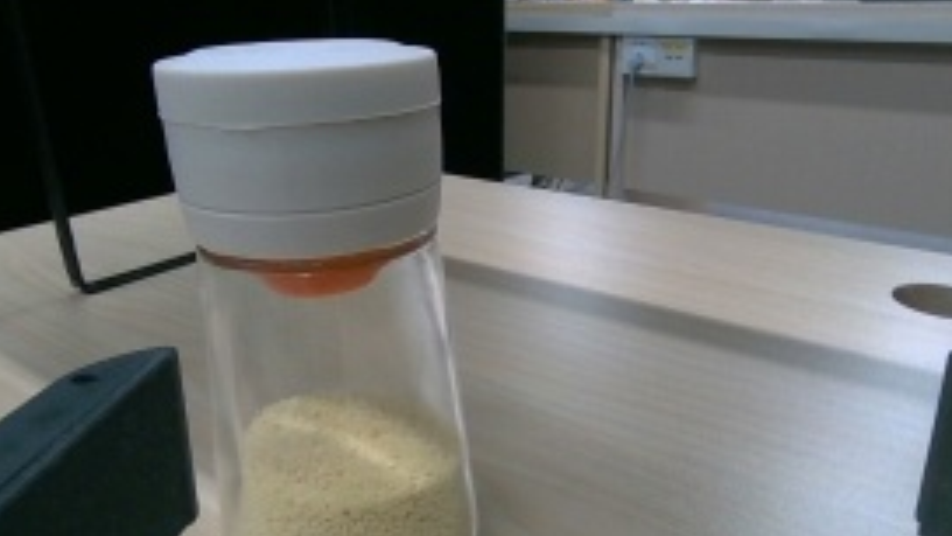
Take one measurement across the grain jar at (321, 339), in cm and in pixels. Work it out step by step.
Actual span ≈ 4.9 cm
Opposite edges: (210, 349), (447, 328)
Span in the image = √((447 − 210)² + (349 − 328)²) = 238 px
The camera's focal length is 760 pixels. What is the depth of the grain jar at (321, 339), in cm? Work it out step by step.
Depth = focal length × actual span / span in the image = 760 × 4.9 / 238 = 15.6 cm
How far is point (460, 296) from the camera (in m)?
0.395
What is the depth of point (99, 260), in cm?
46.0
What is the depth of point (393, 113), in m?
0.132
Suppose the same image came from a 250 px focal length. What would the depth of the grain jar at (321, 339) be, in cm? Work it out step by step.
Depth = focal length × actual span / span in the image = 250 × 4.9 / 238 = 5.1 cm
